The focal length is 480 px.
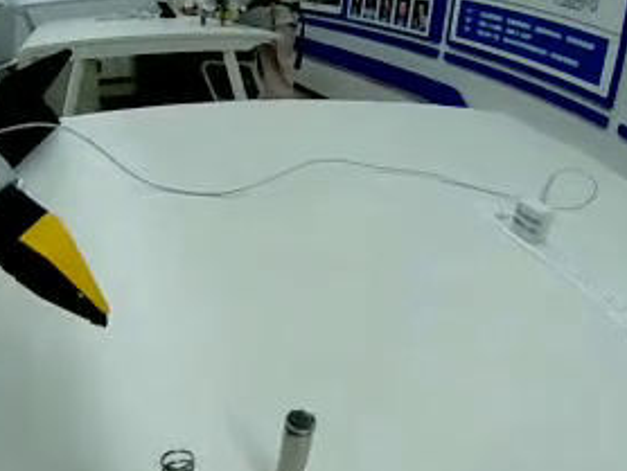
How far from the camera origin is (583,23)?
1.881 meters

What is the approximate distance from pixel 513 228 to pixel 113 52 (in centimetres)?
188.6

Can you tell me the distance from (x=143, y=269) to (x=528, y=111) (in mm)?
2457

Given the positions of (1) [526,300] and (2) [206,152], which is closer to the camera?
(1) [526,300]

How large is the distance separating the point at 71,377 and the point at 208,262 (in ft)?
0.467

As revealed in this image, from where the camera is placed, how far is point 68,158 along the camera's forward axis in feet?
1.676

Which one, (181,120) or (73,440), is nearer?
(73,440)

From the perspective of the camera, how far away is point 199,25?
2375 mm

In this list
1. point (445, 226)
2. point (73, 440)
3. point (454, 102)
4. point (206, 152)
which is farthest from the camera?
point (454, 102)

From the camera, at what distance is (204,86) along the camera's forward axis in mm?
2418

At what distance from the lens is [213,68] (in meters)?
2.287

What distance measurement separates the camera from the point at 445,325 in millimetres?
322

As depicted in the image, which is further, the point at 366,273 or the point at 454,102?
the point at 454,102

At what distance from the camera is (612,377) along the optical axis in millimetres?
296

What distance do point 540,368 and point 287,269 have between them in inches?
7.79

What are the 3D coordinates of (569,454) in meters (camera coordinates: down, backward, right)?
(0.121, -0.230, 0.155)

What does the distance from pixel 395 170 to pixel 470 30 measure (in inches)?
94.97

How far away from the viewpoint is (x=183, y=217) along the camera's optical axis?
0.406 meters

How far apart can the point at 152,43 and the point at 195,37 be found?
0.192m

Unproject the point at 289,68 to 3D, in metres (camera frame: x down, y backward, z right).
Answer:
(-0.942, -2.567, -0.116)

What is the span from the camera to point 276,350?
0.277 metres

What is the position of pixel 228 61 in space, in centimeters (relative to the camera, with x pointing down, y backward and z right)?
(-81.1, -207.9, -36.9)

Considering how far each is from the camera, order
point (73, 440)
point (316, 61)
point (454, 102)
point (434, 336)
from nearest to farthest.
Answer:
point (73, 440) < point (434, 336) < point (454, 102) < point (316, 61)
